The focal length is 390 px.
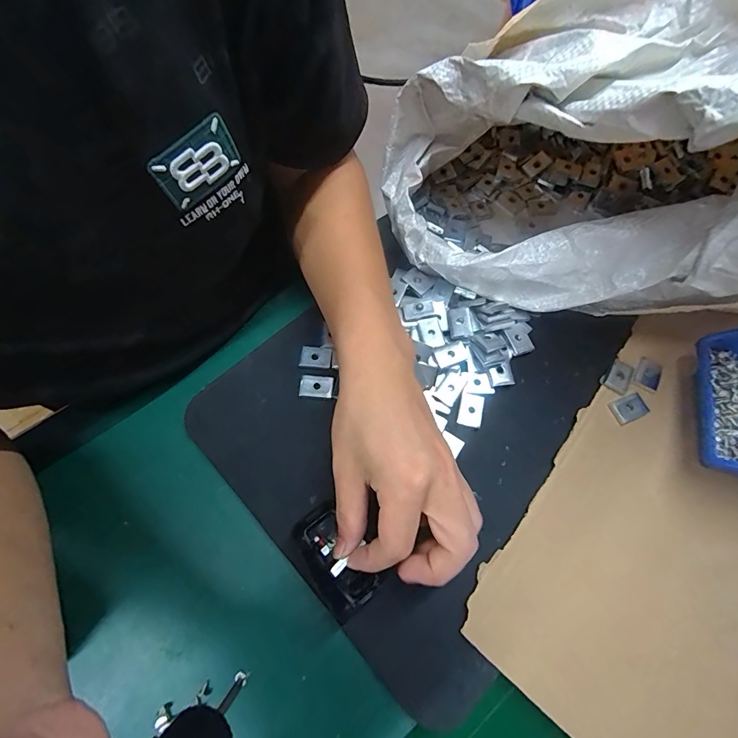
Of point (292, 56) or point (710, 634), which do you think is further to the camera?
point (710, 634)

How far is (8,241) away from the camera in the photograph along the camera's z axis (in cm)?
17.0

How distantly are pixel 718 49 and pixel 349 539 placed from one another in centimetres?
37.9

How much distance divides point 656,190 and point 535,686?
47.5 cm

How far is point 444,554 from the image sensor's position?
22.5 centimetres

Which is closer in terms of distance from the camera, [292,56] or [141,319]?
[292,56]

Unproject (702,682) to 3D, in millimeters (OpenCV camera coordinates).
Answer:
(222, 209, 263)

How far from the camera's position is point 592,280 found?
12.70 inches

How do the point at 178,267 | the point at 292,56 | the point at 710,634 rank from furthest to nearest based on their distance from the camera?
the point at 710,634 > the point at 178,267 > the point at 292,56

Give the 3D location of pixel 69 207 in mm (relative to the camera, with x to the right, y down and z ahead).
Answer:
(-135, -73, 177)

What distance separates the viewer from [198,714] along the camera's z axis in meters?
0.184

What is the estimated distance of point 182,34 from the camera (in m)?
0.167

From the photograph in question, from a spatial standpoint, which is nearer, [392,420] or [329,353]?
[392,420]

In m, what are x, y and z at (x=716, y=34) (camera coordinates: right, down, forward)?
(0.214, -0.206, 0.243)

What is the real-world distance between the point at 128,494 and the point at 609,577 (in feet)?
1.200

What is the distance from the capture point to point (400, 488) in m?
0.213

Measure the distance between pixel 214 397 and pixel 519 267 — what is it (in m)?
0.279

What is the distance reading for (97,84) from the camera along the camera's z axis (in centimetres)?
15.7

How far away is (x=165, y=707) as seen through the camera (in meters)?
0.256

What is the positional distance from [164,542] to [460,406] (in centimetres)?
25.6

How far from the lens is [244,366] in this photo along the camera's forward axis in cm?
34.5

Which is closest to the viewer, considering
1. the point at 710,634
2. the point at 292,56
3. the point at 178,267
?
the point at 292,56

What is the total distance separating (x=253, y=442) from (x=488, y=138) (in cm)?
42.1
